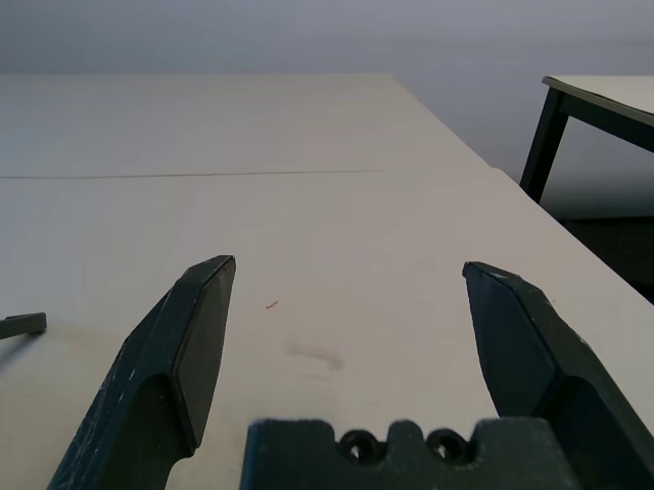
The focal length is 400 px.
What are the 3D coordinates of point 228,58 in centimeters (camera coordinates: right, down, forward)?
(-20.8, -41.7, 89.6)

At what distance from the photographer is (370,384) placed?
0.706 ft

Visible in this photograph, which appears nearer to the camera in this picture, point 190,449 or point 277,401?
point 190,449

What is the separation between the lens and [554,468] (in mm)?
60

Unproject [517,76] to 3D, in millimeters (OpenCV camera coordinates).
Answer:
(497, -428, 1010)

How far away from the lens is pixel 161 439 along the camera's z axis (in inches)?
3.01

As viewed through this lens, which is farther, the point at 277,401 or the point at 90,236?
the point at 90,236

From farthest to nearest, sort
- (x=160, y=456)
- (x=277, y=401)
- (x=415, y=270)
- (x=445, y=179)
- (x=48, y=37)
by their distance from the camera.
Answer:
(x=48, y=37), (x=445, y=179), (x=415, y=270), (x=277, y=401), (x=160, y=456)

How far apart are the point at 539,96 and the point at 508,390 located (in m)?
1.164

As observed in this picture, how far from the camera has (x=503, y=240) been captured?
32.4 cm

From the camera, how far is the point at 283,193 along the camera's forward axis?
1.353 ft

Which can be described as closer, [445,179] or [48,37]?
[445,179]

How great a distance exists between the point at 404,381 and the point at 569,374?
14.5 cm

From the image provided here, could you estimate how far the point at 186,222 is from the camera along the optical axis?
36.4 cm

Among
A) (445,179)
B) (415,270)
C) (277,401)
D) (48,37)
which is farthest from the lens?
(48,37)

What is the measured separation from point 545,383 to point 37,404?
23.6 cm

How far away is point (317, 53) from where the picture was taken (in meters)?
0.916

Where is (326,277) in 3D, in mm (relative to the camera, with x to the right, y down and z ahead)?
(4, 24, 296)

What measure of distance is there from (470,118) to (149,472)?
113.5 centimetres

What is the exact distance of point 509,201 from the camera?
0.379m

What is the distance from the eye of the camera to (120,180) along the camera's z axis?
0.448 m

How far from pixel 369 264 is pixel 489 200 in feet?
0.512

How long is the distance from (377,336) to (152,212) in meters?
0.252
